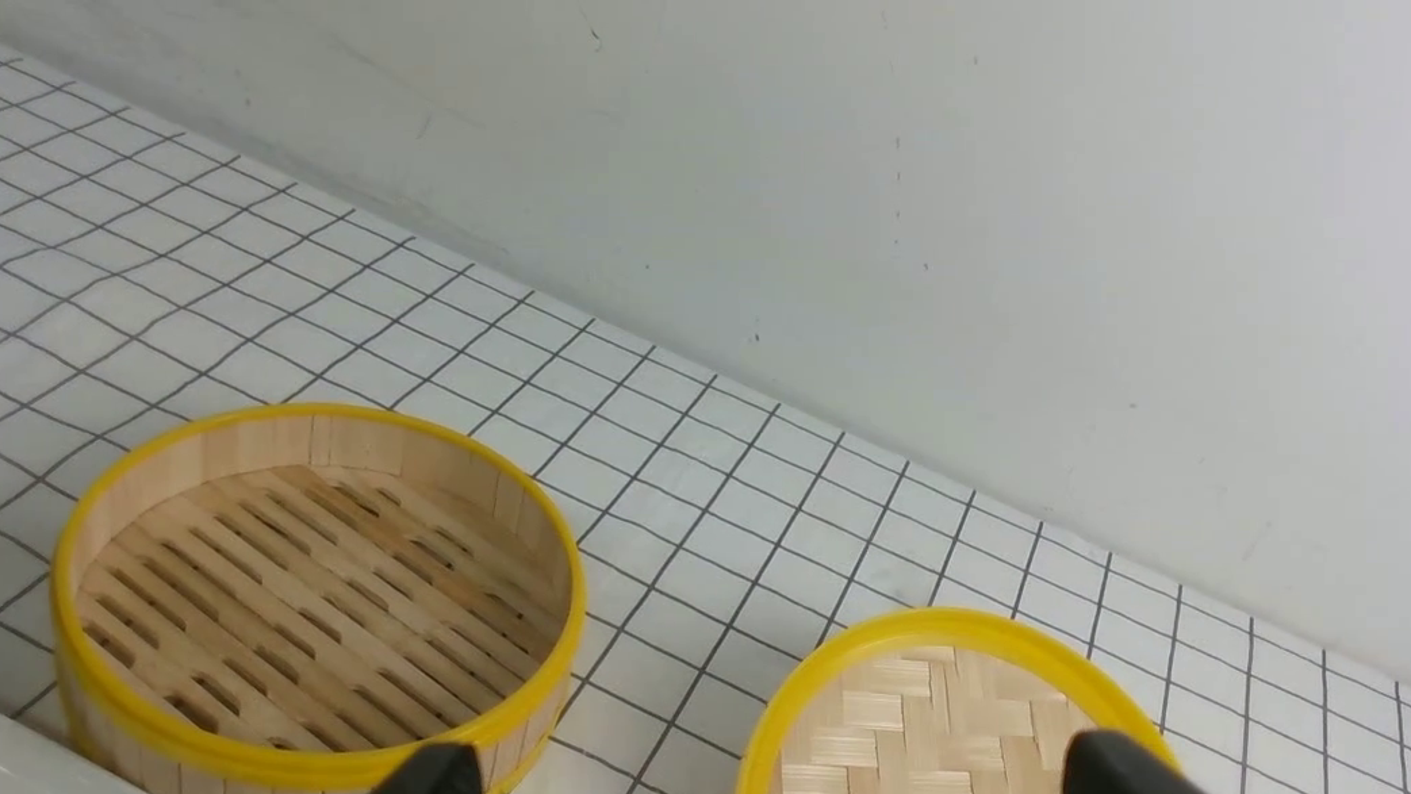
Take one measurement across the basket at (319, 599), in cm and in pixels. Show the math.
True size ≈ 22.4 cm
Edge pixels: (59, 683), (578, 561)
Size in the image = √((578 - 59)² + (683 - 561)²) = 533 px
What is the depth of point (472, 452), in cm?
63.2
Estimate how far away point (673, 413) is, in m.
0.815
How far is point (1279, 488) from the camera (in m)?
0.751
